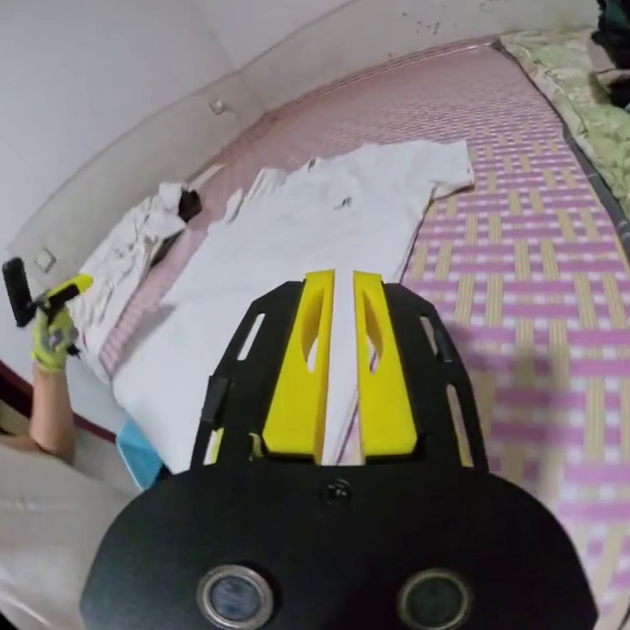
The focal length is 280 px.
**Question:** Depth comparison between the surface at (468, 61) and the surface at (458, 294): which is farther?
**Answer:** the surface at (468, 61)

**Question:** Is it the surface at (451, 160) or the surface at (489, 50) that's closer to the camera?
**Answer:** the surface at (451, 160)

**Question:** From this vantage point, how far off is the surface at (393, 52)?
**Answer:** ~42.7 inches

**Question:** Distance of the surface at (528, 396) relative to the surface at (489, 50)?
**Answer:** ~65.0 inches

